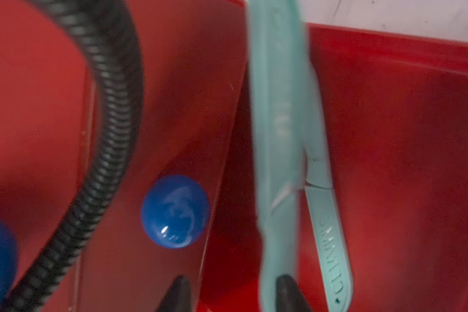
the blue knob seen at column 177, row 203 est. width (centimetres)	3
